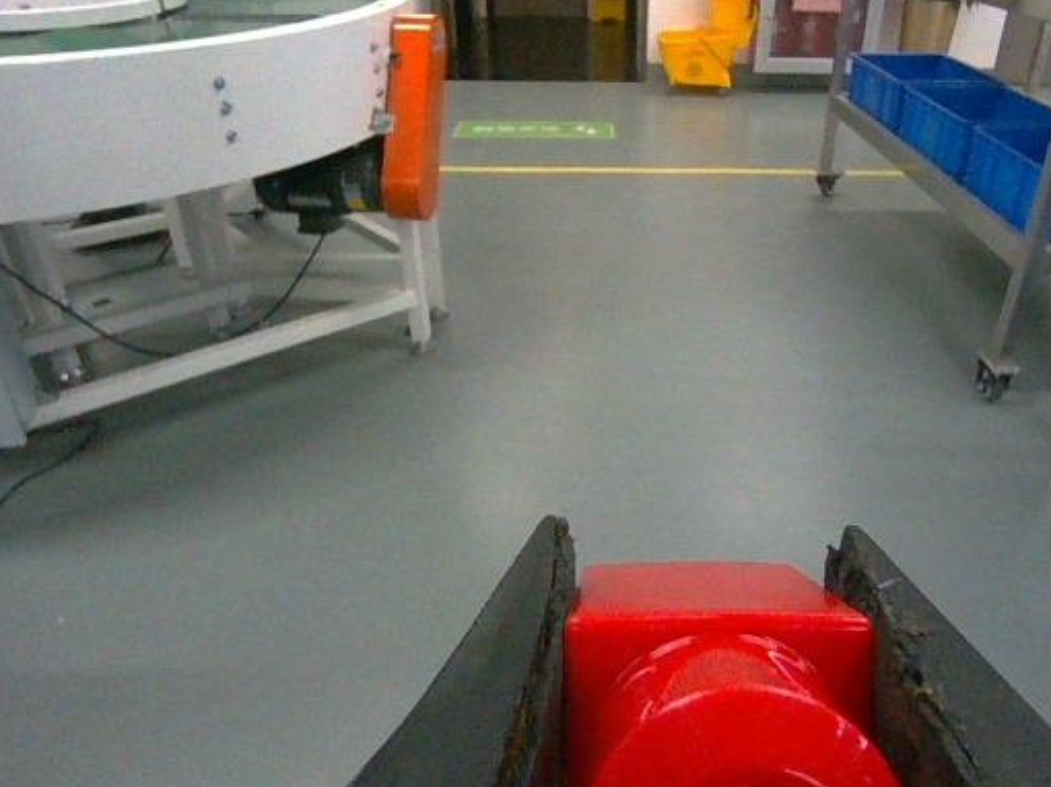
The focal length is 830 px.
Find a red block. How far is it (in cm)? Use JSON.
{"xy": [718, 682], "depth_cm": 7.0}
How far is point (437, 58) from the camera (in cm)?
182.3
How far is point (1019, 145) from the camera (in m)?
2.190
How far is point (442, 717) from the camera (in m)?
0.068
